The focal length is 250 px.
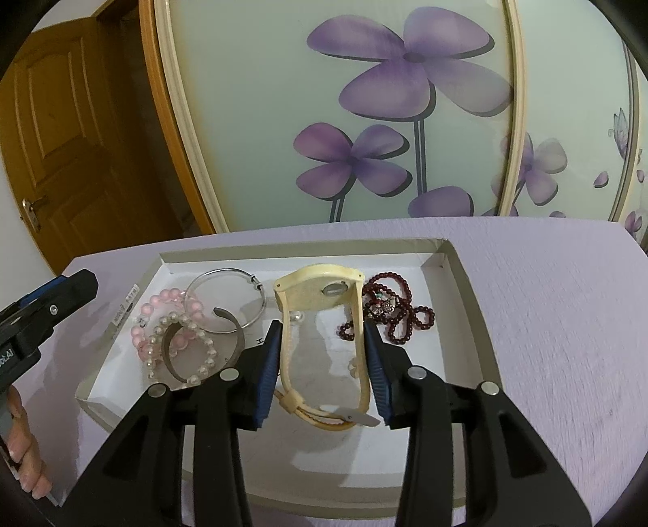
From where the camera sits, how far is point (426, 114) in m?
0.451

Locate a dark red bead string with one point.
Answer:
(401, 312)

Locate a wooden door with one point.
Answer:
[52,162]

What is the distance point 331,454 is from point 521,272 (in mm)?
221

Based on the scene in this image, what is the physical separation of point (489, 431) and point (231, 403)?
7.6cm

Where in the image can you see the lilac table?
(546, 324)

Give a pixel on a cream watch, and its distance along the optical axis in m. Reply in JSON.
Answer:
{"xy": [319, 283], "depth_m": 0.123}

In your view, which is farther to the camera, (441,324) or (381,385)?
(441,324)

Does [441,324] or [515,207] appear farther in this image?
[515,207]

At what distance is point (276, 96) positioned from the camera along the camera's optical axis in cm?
45.2

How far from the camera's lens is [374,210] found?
24.98 inches

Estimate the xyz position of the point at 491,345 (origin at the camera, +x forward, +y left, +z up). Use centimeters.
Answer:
(11.4, -9.6, -4.7)

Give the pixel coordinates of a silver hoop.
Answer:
[230, 300]

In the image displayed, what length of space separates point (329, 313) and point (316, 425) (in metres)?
0.090

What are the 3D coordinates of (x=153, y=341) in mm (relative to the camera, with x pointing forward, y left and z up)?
(156, 134, -61)

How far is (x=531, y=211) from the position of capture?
0.603m

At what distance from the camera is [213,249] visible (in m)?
0.230

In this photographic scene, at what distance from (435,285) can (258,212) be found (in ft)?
1.864

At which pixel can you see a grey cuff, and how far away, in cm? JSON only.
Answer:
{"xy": [169, 356], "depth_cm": 16.0}

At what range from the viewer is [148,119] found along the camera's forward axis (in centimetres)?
132.1

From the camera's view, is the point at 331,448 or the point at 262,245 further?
the point at 262,245

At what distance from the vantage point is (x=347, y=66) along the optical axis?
39.9cm

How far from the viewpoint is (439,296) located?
6.98 inches
